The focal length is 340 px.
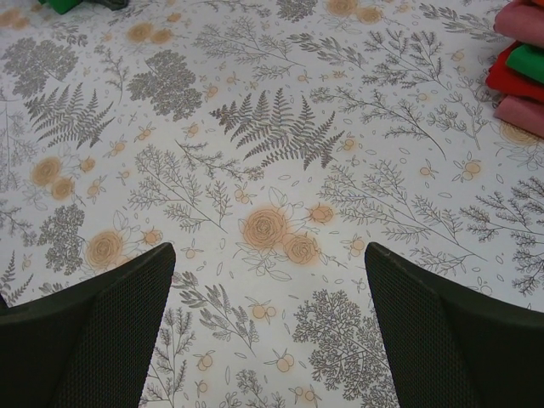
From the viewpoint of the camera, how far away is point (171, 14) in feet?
1.58

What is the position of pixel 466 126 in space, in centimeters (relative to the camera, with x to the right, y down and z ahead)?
(19.1, -8.1, 32.7)

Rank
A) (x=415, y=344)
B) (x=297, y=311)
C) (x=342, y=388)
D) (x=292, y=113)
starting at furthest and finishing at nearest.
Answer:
(x=292, y=113)
(x=297, y=311)
(x=342, y=388)
(x=415, y=344)

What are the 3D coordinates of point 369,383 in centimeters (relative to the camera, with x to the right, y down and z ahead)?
(7.5, 13.6, 25.6)

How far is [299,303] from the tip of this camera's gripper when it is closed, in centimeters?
15.6

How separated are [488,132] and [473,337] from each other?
1.041ft

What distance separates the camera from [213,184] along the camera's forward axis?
13.90 inches

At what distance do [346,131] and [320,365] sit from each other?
22.6cm

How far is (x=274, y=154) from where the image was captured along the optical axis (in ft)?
1.16

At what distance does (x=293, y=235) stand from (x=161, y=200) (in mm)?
149

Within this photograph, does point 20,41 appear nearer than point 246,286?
No

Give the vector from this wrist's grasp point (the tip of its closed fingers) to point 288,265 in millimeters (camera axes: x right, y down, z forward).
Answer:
(16, 33, 155)

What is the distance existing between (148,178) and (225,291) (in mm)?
160

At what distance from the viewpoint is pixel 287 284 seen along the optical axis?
11.72 inches

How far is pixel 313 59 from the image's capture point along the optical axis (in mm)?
398

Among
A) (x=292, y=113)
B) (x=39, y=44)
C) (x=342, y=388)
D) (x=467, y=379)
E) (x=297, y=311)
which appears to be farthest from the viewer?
(x=39, y=44)

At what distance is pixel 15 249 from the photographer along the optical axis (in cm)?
36.7

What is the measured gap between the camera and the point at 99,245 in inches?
13.73

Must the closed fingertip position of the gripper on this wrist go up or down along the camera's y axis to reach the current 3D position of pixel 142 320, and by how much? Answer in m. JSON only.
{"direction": "down", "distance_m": 0.019}

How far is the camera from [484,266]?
0.897 ft

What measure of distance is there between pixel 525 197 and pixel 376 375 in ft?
0.66

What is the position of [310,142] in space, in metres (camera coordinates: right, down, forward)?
(0.040, -0.069, 0.352)

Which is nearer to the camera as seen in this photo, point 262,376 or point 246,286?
point 262,376

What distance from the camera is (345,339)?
10.68 inches

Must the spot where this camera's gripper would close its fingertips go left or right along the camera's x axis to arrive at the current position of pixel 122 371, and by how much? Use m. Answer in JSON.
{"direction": "left", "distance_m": 0.043}

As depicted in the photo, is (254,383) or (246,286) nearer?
(254,383)

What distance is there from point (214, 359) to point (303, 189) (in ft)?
0.57
